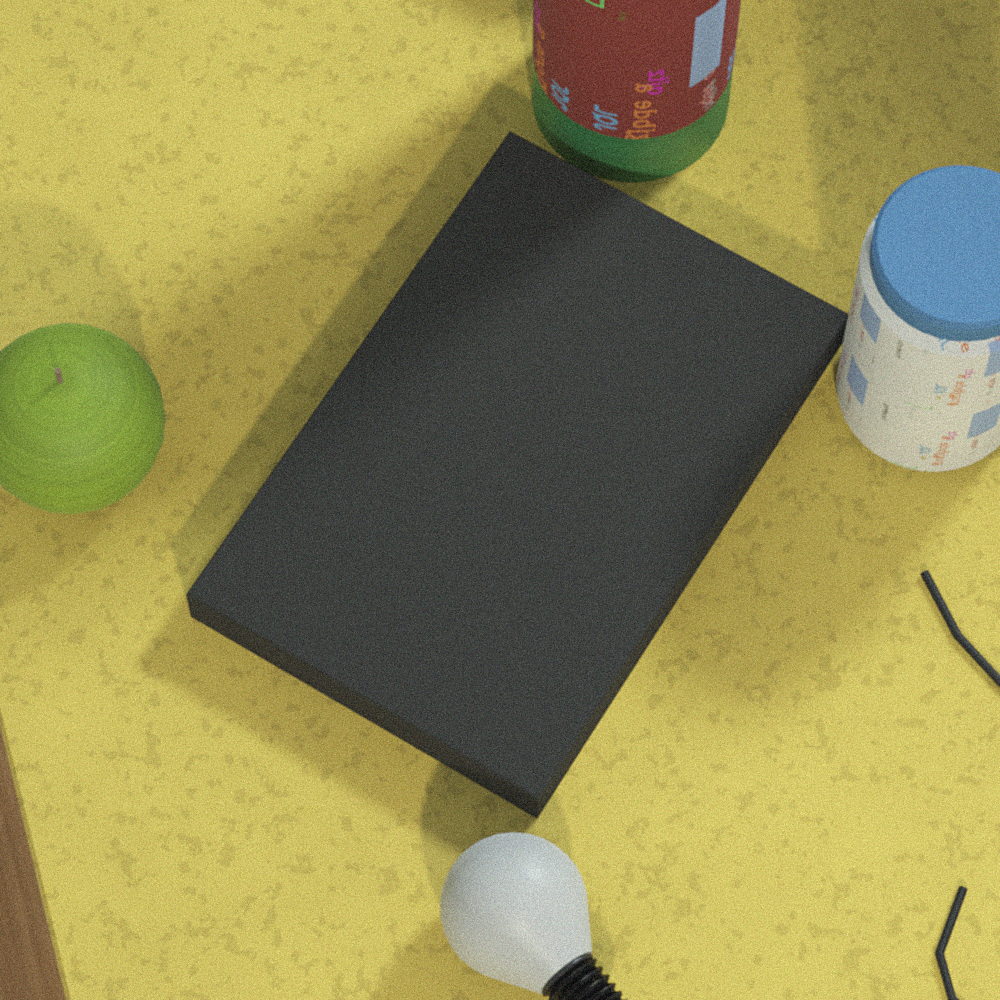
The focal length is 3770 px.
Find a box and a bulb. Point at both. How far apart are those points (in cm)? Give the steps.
Box: at (519, 472), depth ≈ 157.7 cm
Bulb: at (523, 918), depth ≈ 147.1 cm
Gap in the image plane ≈ 17.5 cm
Depth gap = 157.7 - 147.1 = 10.6 cm
Distance = √(gap in the image plane² + depth gap²) = √(17.5² + 10.6²) = 20.5 cm
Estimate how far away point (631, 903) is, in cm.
153.1
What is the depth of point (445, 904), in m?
1.49
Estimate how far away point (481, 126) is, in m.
1.67
